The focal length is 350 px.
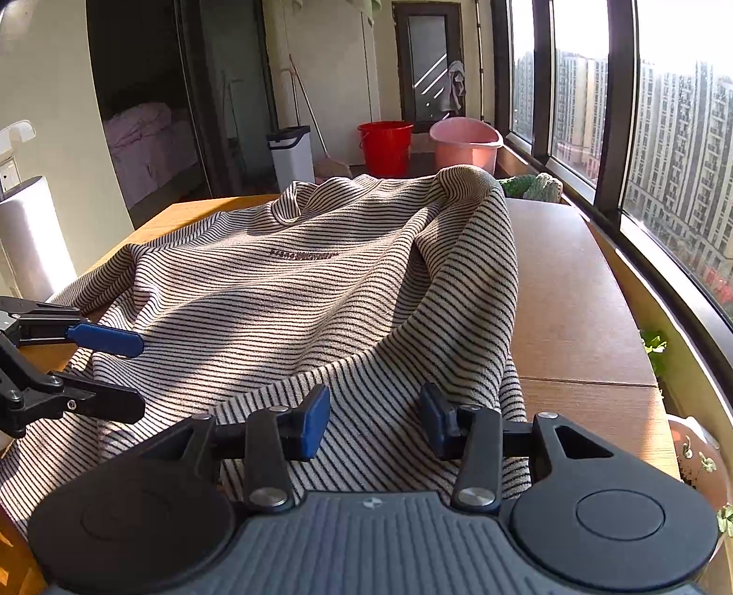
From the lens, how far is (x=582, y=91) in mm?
1076

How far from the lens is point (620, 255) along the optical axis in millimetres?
845

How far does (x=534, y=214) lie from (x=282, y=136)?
5.613 feet

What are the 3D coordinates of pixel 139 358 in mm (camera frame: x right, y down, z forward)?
(-154, 39, 202)

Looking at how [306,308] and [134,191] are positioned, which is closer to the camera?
[306,308]

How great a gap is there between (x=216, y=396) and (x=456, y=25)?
2483 millimetres

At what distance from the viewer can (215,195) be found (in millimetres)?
1541

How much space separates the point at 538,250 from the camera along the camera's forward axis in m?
0.298

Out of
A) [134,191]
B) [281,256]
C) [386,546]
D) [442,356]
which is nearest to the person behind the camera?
[386,546]

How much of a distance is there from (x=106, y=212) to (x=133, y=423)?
2.678 ft

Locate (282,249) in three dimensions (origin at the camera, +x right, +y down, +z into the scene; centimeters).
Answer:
(-6.5, -3.7, 26.9)

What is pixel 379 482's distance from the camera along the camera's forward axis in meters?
0.110

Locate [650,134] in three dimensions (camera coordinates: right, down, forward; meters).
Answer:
(0.868, -0.518, 0.740)

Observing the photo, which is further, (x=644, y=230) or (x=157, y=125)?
(x=157, y=125)

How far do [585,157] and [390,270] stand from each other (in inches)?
56.62

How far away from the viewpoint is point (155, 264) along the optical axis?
250 mm

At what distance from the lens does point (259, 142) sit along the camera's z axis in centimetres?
207.5

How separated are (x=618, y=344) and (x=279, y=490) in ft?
0.773

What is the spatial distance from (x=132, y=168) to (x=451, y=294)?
6.632ft

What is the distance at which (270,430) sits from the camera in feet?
0.265

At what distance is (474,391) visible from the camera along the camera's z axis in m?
0.133

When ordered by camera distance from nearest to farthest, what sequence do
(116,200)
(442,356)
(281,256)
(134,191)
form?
(442,356) → (281,256) → (116,200) → (134,191)

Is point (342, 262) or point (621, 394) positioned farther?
point (342, 262)
